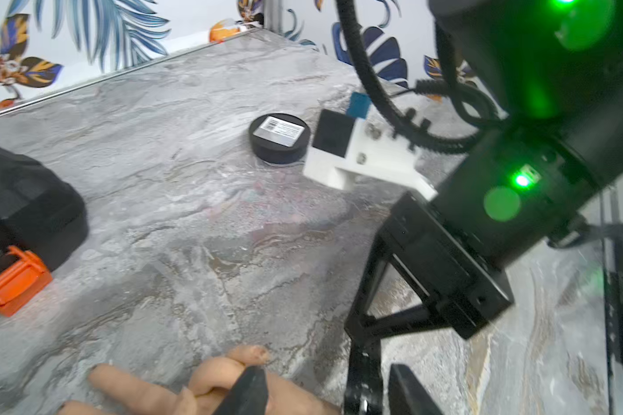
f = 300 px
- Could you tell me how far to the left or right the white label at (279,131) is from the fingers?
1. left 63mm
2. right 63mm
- 1.
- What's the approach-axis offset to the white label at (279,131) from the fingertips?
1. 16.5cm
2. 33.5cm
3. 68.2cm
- 2.
